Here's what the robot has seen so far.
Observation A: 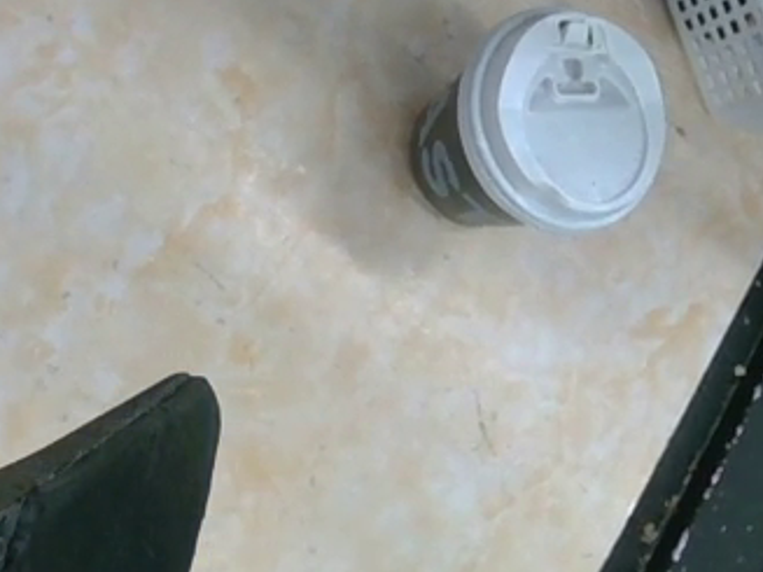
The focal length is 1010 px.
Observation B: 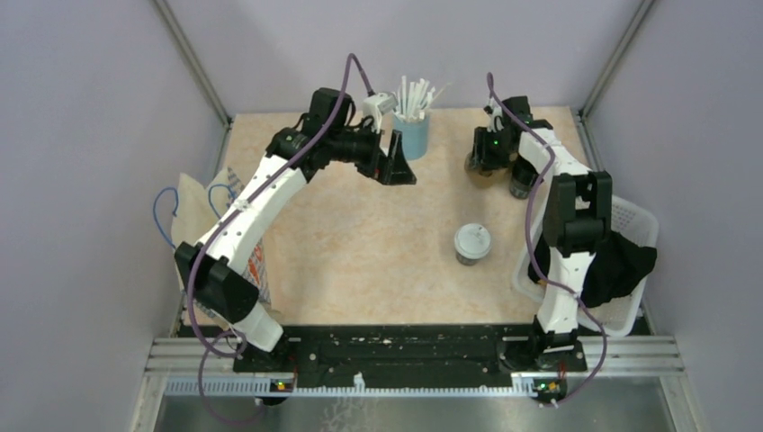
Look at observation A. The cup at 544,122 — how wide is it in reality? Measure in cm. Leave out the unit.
9.9

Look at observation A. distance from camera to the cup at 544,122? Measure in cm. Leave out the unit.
38.4

